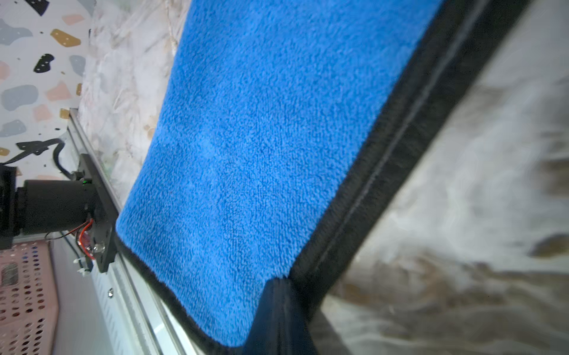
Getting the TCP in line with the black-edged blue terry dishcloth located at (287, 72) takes zero centimetres to the right and nine centimetres up.
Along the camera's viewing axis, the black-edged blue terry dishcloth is nine centimetres out.
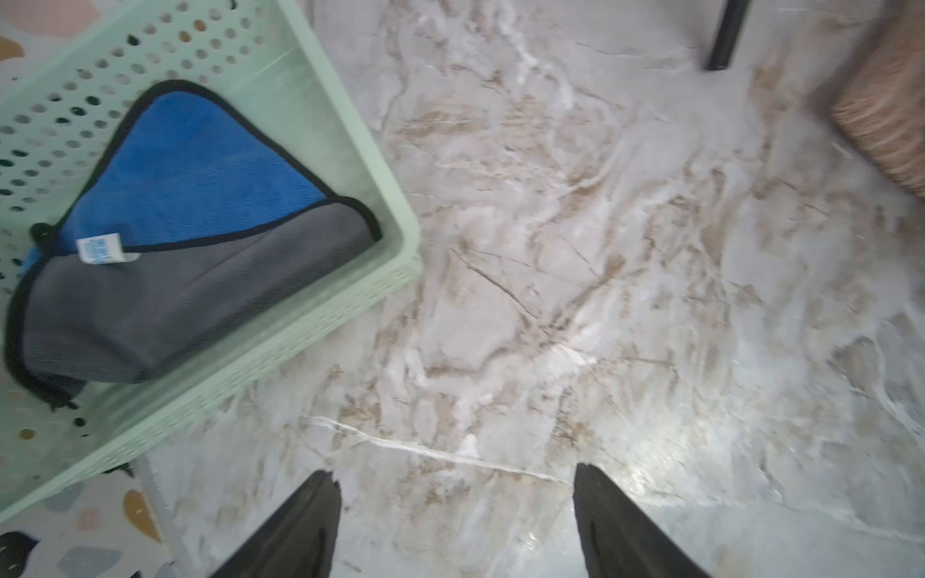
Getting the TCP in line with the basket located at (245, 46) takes eighteen centimetres to the left and fourteen centimetres up.
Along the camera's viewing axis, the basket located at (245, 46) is twenty-seven centimetres out.
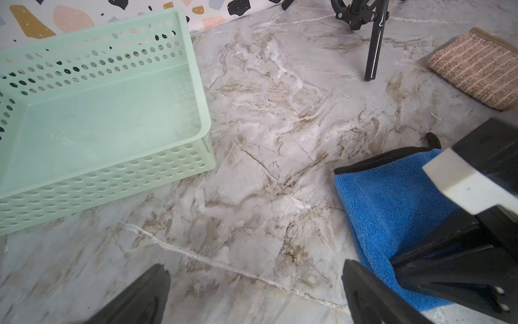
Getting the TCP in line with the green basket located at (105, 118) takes twenty-five centimetres to the left and two centimetres up.
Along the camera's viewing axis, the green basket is thirty centimetres out.
